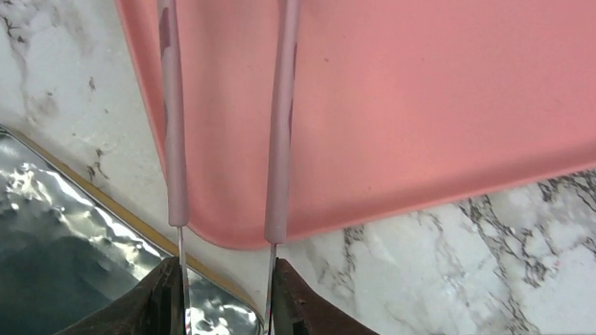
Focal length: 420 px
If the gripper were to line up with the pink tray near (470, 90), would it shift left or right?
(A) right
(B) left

(A) right

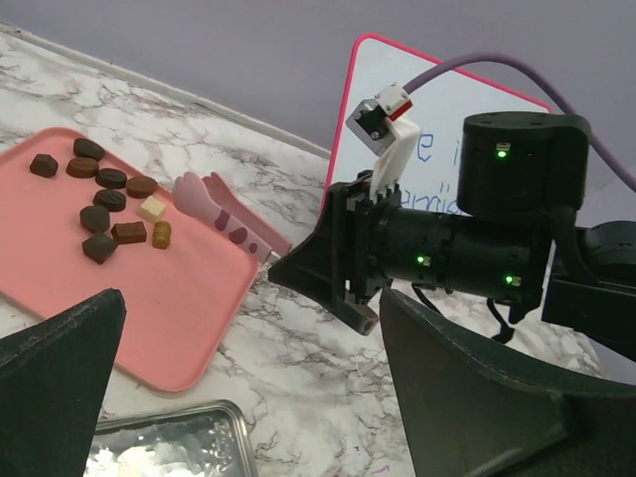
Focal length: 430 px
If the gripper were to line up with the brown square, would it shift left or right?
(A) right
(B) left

(B) left

